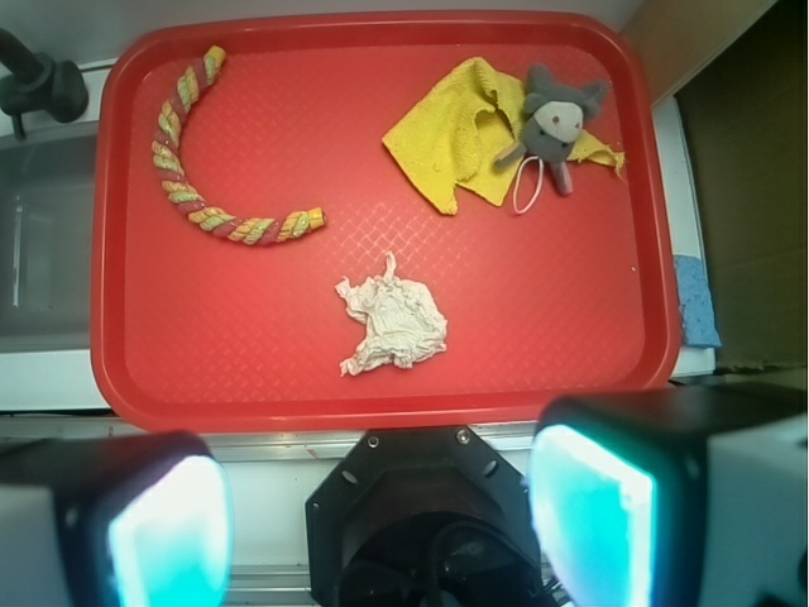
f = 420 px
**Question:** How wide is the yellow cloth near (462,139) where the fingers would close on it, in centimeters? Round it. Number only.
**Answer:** 10

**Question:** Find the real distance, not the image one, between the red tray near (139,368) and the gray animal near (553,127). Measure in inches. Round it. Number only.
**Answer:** 13

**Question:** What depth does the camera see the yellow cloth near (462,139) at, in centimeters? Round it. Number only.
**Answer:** 29

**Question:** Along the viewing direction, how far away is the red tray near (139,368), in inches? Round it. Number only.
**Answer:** 11

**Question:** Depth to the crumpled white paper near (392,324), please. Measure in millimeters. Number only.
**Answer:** 276

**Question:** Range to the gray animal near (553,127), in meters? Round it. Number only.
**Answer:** 0.27

